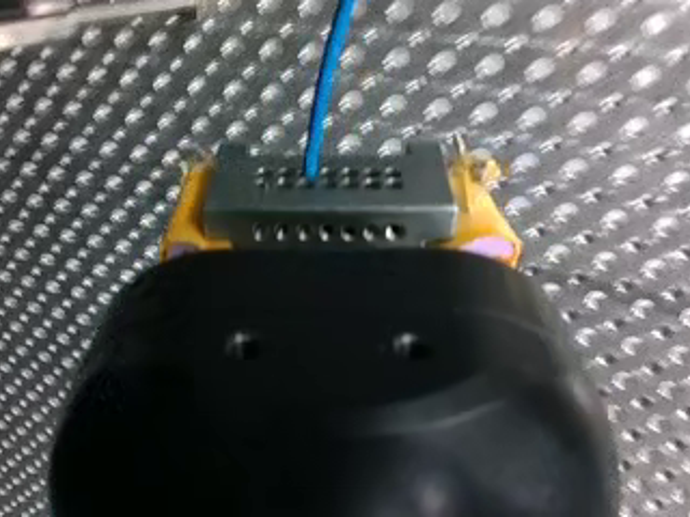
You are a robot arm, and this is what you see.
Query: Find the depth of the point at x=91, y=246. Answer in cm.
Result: 39.2
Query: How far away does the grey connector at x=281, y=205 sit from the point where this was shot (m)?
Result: 0.123
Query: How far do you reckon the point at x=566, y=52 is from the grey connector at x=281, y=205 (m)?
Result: 0.193
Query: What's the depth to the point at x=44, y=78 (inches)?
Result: 13.8
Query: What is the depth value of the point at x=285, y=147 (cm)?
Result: 32.4
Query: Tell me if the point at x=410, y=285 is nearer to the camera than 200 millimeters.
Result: Yes
